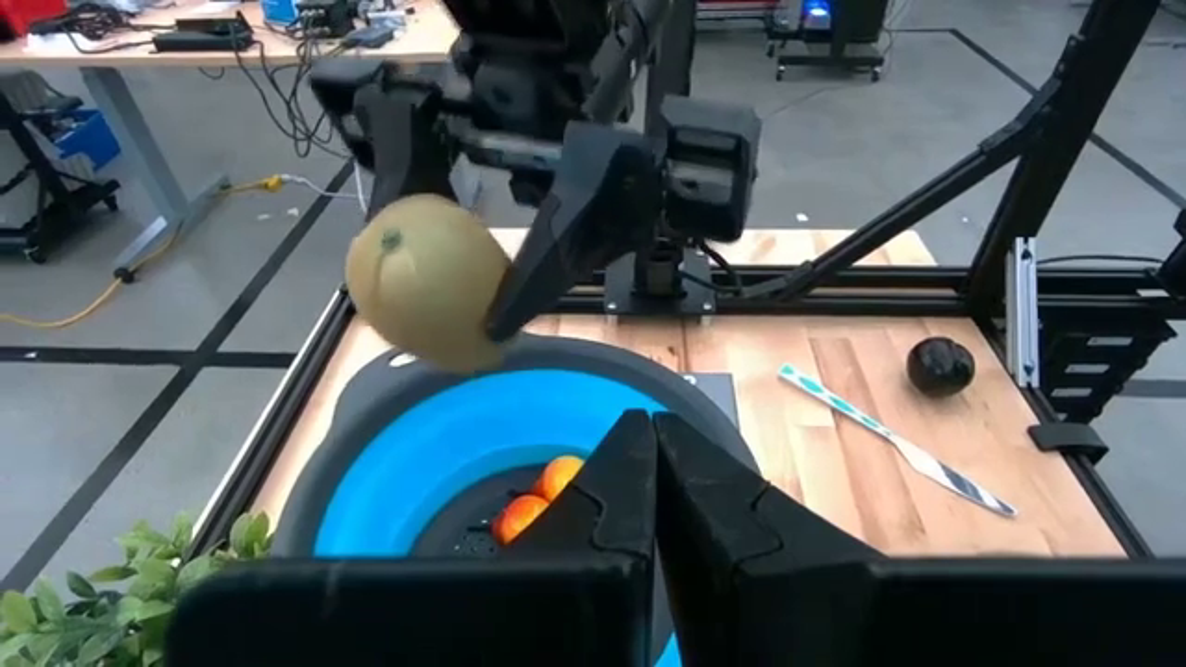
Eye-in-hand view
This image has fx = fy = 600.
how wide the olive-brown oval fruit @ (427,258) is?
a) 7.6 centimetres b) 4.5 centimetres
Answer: b)
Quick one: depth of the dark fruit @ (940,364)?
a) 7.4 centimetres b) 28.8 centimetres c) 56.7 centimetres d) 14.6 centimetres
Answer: c)
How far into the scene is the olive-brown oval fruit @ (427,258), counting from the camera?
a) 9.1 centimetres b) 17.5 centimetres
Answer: b)
